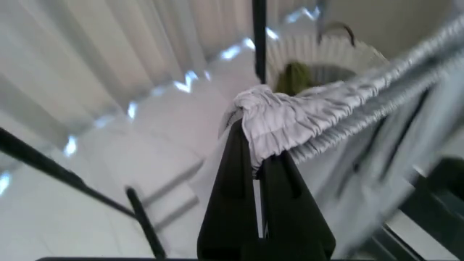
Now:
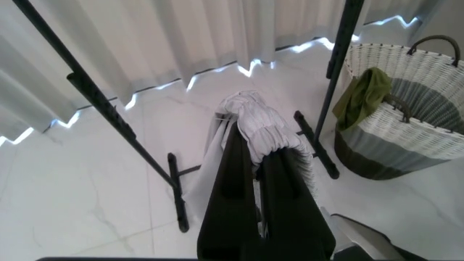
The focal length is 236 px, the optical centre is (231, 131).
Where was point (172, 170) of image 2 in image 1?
[134, 204]
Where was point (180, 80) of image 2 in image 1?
[118, 110]
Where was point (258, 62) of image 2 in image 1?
[193, 75]
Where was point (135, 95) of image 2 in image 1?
[72, 137]
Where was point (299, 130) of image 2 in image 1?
hidden
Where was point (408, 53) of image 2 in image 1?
[317, 41]
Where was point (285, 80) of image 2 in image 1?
[222, 86]
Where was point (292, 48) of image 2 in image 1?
[221, 55]
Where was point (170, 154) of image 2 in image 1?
[127, 188]
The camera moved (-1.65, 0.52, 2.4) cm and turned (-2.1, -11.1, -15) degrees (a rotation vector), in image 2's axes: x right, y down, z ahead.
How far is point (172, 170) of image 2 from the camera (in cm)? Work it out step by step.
Same point in image 1: (134, 204)
Lens distortion: small
Without the rotation = (134, 204) rotated by (2.1, 11.1, 15) degrees = (171, 171)
Shift in x = 171 - 172 = -1 px, too small to triangulate
Depth ≈ 117.0 cm
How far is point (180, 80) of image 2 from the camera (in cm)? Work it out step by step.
Same point in image 1: (118, 110)
Lens distortion: small
Without the rotation = (118, 110) rotated by (2.1, 11.1, 15) degrees = (179, 82)
Shift in y = 82 - 80 = 2 px, too small to triangulate
Depth ≈ 156.3 cm
